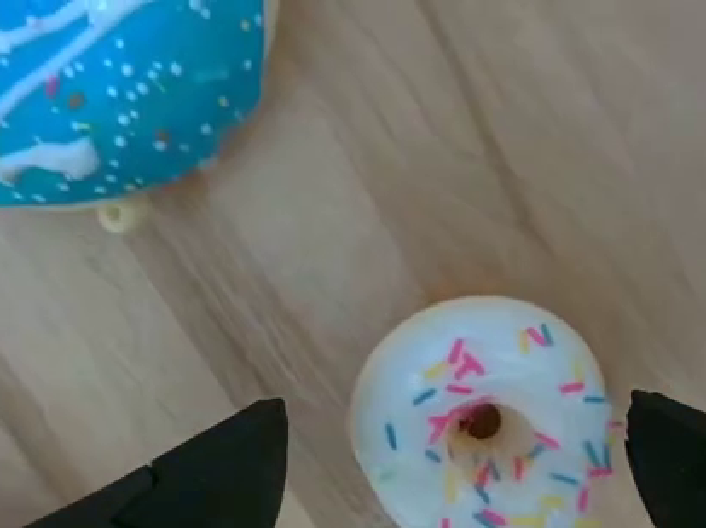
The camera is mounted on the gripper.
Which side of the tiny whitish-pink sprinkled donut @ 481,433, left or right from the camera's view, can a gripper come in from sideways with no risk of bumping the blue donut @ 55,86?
right
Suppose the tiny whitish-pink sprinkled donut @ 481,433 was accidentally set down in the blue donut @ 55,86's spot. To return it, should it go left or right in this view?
right
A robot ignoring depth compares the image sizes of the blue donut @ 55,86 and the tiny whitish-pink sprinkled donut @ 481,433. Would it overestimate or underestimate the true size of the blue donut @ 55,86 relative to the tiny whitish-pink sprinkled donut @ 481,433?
overestimate
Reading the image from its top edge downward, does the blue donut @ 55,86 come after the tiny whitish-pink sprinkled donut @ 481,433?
no
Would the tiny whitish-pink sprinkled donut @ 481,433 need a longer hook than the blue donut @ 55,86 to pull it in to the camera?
yes
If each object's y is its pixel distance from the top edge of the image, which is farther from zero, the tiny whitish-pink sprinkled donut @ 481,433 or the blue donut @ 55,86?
the tiny whitish-pink sprinkled donut
